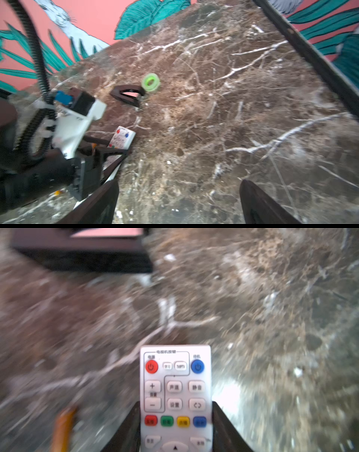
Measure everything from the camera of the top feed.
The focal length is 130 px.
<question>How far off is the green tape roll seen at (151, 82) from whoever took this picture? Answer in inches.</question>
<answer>14.3 inches</answer>
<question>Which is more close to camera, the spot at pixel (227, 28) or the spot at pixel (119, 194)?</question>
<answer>the spot at pixel (119, 194)</answer>
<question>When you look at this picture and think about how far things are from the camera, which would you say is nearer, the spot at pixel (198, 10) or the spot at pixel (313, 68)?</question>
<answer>the spot at pixel (313, 68)</answer>
